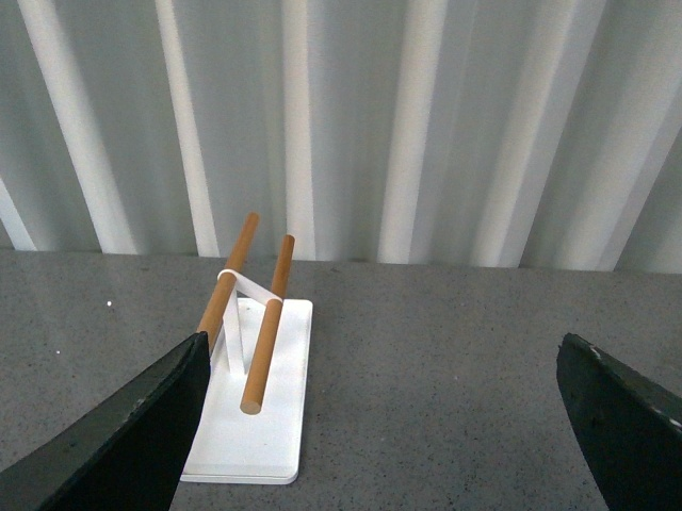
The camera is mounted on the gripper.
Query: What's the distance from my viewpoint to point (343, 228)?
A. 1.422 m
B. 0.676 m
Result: B.
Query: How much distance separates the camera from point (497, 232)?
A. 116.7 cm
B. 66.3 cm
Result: B.
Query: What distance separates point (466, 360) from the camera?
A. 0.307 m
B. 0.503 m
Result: B.
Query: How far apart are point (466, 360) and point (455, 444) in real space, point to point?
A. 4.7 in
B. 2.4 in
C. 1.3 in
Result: A.
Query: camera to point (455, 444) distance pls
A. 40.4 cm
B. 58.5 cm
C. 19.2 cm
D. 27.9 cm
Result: A.
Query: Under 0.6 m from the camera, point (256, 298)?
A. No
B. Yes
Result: B.
